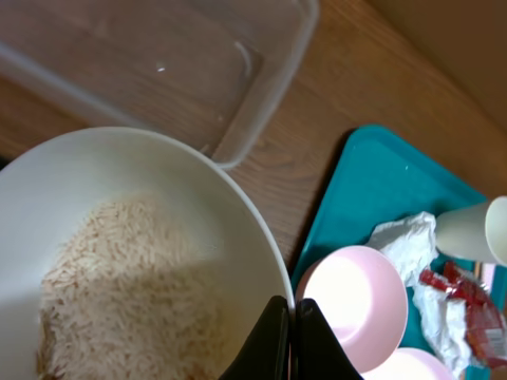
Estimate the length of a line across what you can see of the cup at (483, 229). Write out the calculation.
Physical size ≈ 6.5 cm
Endpoints: (483, 203), (483, 262)
Size in pixels = 262 − 203 = 59 px
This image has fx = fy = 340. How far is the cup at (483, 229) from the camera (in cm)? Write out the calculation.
Distance from the camera = focal length × physical size / size in pixels = 340 × 6.5 / 59 = 37.5 cm
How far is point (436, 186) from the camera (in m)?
0.458
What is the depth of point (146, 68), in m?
0.325
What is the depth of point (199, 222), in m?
0.132
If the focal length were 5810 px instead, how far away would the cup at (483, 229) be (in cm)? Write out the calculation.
Distance from the camera = focal length × physical size / size in pixels = 5810 × 6.5 / 59 = 640.1 cm
